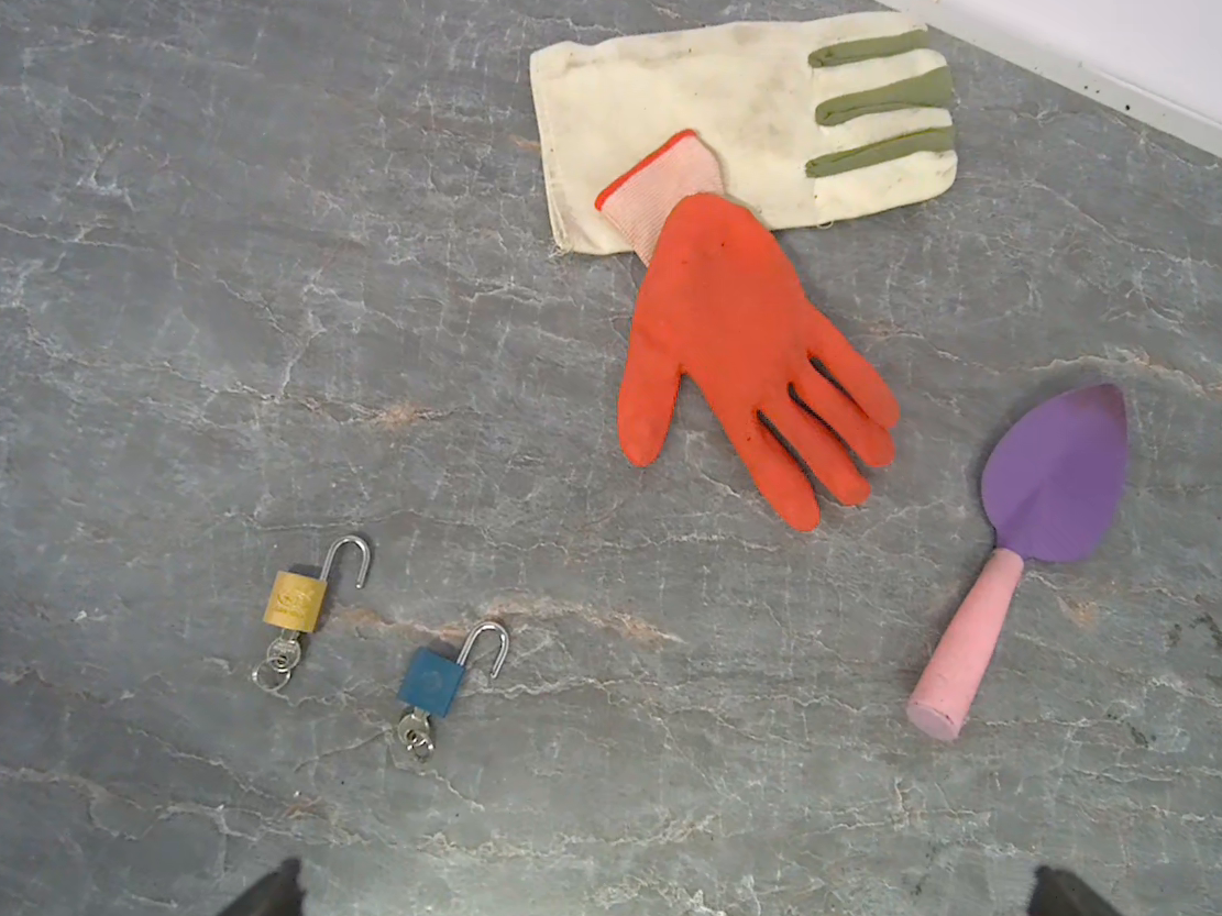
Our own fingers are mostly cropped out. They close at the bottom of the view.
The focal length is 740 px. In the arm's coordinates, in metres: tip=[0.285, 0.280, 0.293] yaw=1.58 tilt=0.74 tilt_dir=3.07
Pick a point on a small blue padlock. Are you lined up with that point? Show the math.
Small blue padlock: at (430, 687)
Going straight down, the gripper lands at: (616, 761)
Gap right in the image ≈ -0.090 m
Gap up in the image ≈ 0.034 m
Image right, in the arm's axes = (cos(yaw), sin(yaw)) = (cos(1.58), sin(1.58)) = (-0.009, 1.000)
Image up, in the arm's axes = (-sin(yaw), cos(yaw)) = (-1.000, -0.009)
Move = gap right * image right + gap up * image up = -0.090 * (-0.009, 1.000) + 0.034 * (-1.000, -0.009) = (-0.033, -0.090) m
Target = tip + move = (0.285, 0.280) + (-0.033, -0.090) = (0.252, 0.190) m
Distance to move = sqrt((-0.033)^2 + (-0.090)^2) = 0.096 m
Lined up (within 0.02 m)? 0.096 >= 0.02, so no
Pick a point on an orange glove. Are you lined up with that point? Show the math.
Orange glove: at (731, 330)
Going straight down, the gripper lands at: (616, 761)
Gap right in the image ≈ 0.058 m
Gap up in the image ≈ 0.206 m
Image right, in the arm's axes = (cos(yaw), sin(yaw)) = (cos(1.58), sin(1.58)) = (-0.009, 1.000)
Image up, in the arm's axes = (-sin(yaw), cos(yaw)) = (-1.000, -0.009)
Move = gap right * image right + gap up * image up = 0.058 * (-0.009, 1.000) + 0.206 * (-1.000, -0.009) = (-0.207, 0.056) m
Target = tip + move = (0.285, 0.280) + (-0.207, 0.056) = (0.078, 0.336) m
Distance to move = sqrt((-0.207)^2 + 0.056^2) = 0.214 m
Lined up (within 0.02 m)? 0.214 >= 0.02, so no
